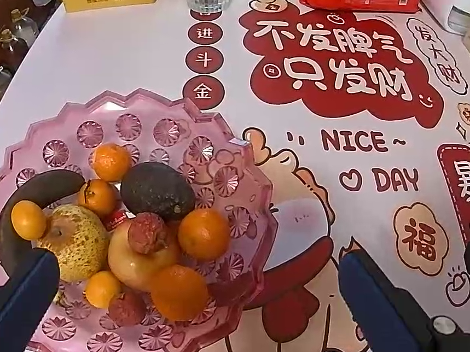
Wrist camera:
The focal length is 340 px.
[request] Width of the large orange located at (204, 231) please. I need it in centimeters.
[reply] 4.3 centimeters
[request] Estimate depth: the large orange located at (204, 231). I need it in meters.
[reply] 0.267 meters
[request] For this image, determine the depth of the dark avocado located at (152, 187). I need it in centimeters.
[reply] 29.5 centimeters
